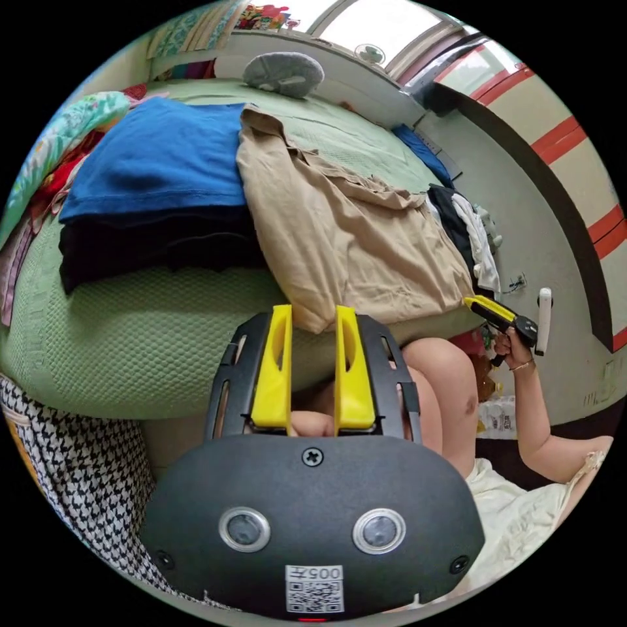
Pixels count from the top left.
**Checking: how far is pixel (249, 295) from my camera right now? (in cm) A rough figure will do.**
20 cm

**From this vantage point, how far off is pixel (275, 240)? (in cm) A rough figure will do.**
16 cm

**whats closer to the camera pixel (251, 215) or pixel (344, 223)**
pixel (251, 215)

